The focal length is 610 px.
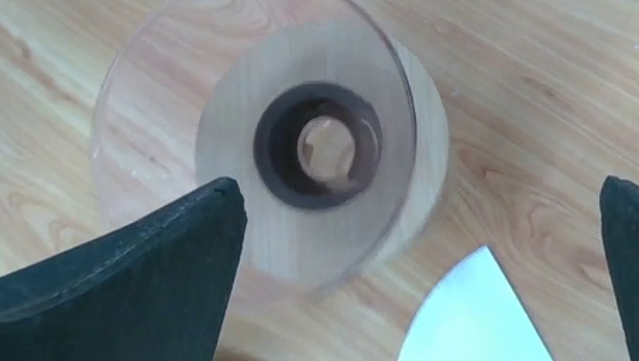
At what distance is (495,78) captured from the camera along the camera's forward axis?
0.397 metres

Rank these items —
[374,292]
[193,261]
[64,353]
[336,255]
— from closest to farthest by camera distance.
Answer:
[64,353]
[193,261]
[336,255]
[374,292]

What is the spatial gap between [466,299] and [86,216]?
0.931 ft

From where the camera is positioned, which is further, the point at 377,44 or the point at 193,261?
the point at 377,44

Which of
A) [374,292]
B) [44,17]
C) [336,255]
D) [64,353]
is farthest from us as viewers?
[44,17]

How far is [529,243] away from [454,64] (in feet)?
0.431

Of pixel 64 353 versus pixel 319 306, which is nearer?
pixel 64 353

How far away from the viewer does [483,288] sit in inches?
15.14

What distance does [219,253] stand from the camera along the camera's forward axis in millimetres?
139

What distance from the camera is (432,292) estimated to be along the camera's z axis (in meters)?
0.394

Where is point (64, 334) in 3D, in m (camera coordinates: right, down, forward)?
(-0.032, 0.019, 0.085)

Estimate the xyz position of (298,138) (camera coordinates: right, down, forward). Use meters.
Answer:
(-0.009, -0.019, 0.281)

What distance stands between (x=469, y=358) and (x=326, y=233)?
6.66 inches

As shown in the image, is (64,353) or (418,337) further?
(418,337)

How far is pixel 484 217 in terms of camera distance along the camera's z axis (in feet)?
1.283

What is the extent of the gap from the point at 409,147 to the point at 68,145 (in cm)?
32.2

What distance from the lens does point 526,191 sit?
1.260 ft

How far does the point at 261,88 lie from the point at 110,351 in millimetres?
204

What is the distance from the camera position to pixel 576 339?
0.367 metres

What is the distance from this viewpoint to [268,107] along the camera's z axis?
0.941 feet

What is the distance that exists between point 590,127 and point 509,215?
0.258ft

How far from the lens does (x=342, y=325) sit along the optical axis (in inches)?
16.30

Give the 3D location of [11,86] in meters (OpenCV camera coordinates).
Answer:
(-0.238, -0.076, 0.515)
